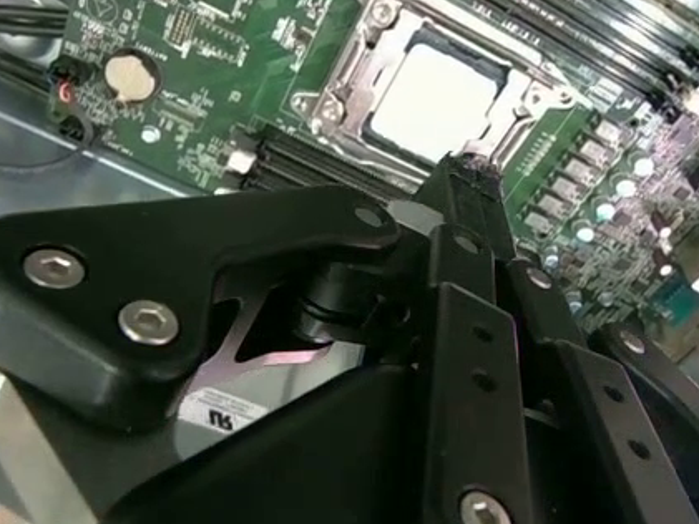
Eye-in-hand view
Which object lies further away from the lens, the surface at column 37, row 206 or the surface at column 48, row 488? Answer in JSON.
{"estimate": "surface at column 37, row 206"}
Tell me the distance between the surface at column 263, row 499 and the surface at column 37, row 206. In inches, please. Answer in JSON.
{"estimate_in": 9.0}
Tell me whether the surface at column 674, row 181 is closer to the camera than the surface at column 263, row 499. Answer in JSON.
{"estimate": false}
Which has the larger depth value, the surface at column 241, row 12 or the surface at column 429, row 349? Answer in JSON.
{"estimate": "surface at column 241, row 12"}
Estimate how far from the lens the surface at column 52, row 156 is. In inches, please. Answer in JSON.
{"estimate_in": 11.2}
